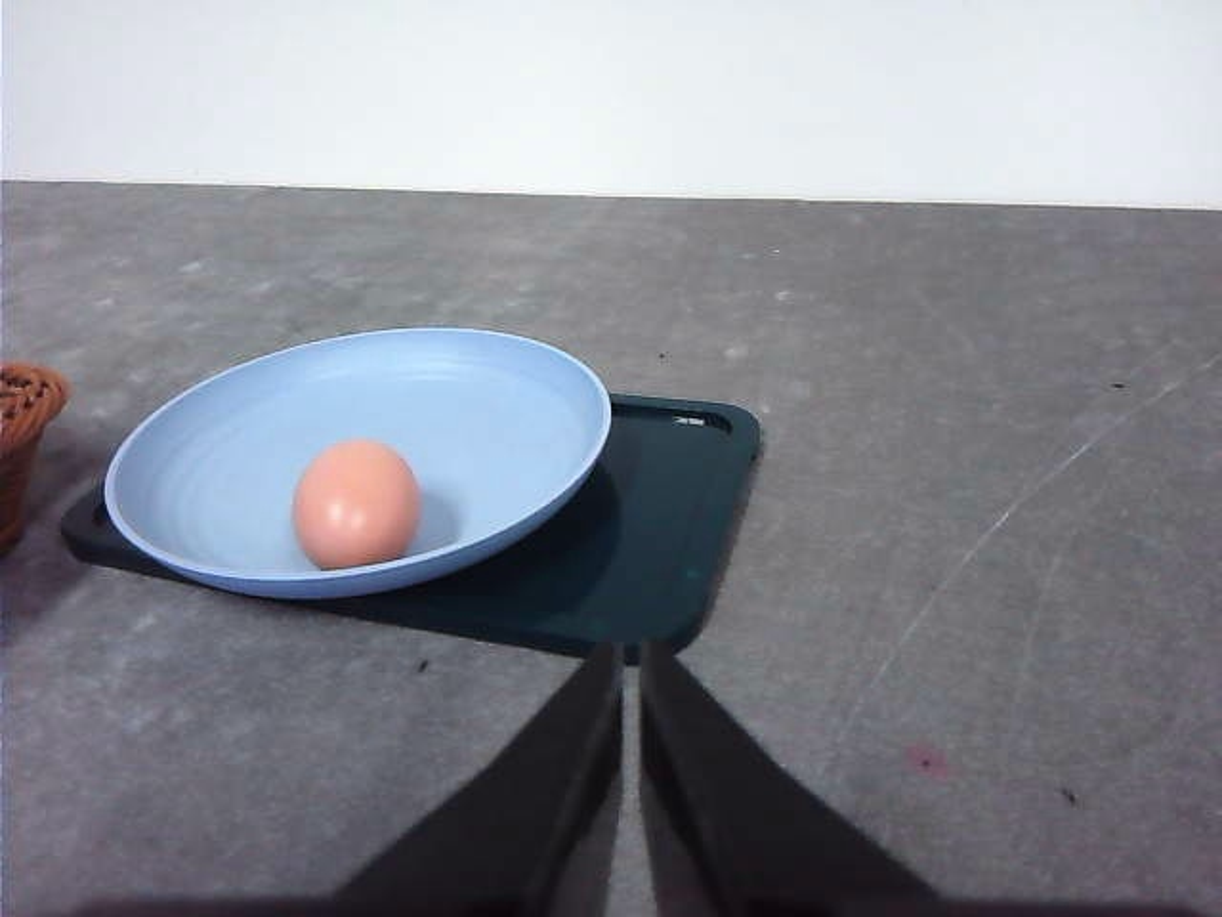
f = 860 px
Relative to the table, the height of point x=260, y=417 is 15 mm.
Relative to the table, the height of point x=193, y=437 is 21 mm.
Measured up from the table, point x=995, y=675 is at 0 mm.
